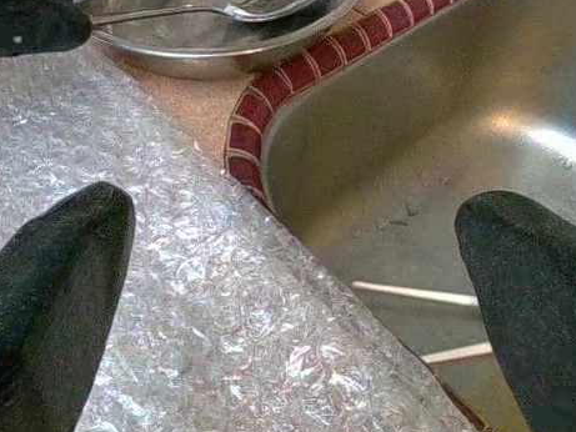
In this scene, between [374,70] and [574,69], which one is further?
[574,69]

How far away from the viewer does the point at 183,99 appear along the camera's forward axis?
0.231 metres

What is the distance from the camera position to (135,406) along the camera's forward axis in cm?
13.3

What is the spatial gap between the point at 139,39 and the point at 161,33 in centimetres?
1.3

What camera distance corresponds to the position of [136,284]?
15.4cm

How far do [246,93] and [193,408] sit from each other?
0.500ft

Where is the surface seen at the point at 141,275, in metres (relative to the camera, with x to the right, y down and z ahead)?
(-0.046, 0.018, 0.156)

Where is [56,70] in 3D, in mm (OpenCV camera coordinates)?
(-105, -66, 217)

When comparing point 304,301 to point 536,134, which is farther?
point 536,134

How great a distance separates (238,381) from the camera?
0.138 metres

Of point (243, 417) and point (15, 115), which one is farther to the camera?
point (15, 115)

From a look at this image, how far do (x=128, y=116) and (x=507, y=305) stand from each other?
0.161 metres

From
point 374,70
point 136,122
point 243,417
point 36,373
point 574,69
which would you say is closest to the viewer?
point 36,373

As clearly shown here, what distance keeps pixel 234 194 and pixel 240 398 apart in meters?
0.070

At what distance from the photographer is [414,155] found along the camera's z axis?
1.288ft

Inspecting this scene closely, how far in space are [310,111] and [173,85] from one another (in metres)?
0.075

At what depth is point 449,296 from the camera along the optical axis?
0.354 m

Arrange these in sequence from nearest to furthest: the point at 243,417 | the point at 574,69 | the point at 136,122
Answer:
the point at 243,417
the point at 136,122
the point at 574,69

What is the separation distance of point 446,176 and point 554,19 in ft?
0.434

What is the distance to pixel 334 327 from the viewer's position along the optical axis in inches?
5.76

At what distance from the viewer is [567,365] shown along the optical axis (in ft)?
0.246

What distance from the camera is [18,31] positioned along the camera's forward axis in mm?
177

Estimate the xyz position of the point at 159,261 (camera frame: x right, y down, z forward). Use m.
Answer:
(-0.041, 0.014, 0.159)
